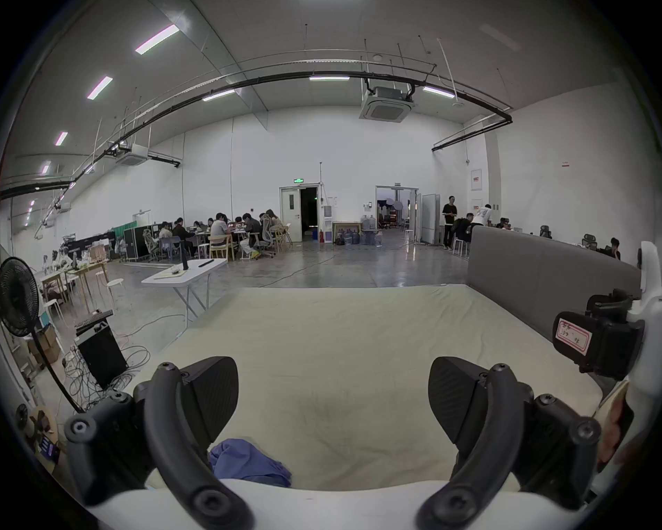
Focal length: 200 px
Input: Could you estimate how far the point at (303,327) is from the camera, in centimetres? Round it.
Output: 99 cm
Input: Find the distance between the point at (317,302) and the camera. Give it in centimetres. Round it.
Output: 129 cm
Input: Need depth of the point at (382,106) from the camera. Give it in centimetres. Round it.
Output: 309 cm
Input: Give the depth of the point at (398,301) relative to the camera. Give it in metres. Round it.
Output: 1.27 m
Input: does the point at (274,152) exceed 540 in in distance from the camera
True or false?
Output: false
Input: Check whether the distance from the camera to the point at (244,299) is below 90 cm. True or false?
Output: false
